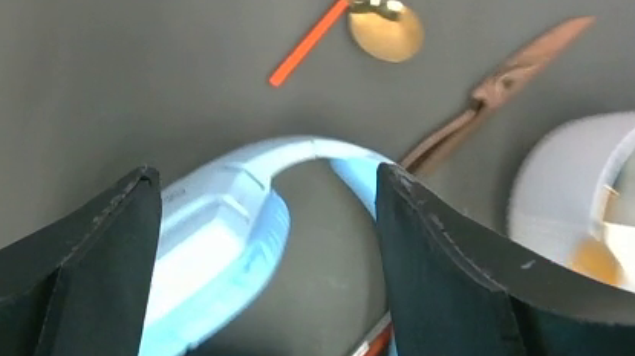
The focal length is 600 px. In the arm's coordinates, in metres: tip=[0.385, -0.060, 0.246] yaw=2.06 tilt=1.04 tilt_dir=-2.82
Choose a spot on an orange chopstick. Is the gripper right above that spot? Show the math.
Orange chopstick: pixel (323, 25)
Going straight down, the gripper lands at: (187, 183)
Gap right in the picture ≈ 0.092 m
Gap up in the picture ≈ 0.102 m
Picture right, in the arm's axes = (cos(yaw), sin(yaw)) = (cos(2.06), sin(2.06)) = (-0.470, 0.883)
Picture up, in the arm's axes = (-sin(yaw), cos(yaw)) = (-0.883, -0.470)
Move = gap right × picture right + gap up × picture up = 0.092 × (-0.470, 0.883) + 0.102 × (-0.883, -0.470) = (-0.133, 0.033) m
New position = tip + move = (0.385, -0.060) + (-0.133, 0.033) = (0.252, -0.027) m
Distance to move = √((-0.133)² + 0.033²) = 0.137 m
Lined up (within 0.02 m)? 0.137 ≥ 0.02, so no
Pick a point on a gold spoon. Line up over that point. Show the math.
Gold spoon: pixel (384, 28)
Going straight down, the gripper lands at: (187, 183)
Gap right in the picture ≈ 0.123 m
Gap up in the picture ≈ 0.095 m
Picture right, in the arm's axes = (cos(yaw), sin(yaw)) = (cos(2.06), sin(2.06)) = (-0.470, 0.883)
Picture up, in the arm's axes = (-sin(yaw), cos(yaw)) = (-0.883, -0.470)
Move = gap right × picture right + gap up × picture up = 0.123 × (-0.470, 0.883) + 0.095 × (-0.883, -0.470) = (-0.142, 0.064) m
New position = tip + move = (0.385, -0.060) + (-0.142, 0.064) = (0.243, 0.004) m
Distance to move = √((-0.142)² + 0.064²) = 0.156 m
Lined up already (within 0.02 m)? 0.156 ≥ 0.02, so no
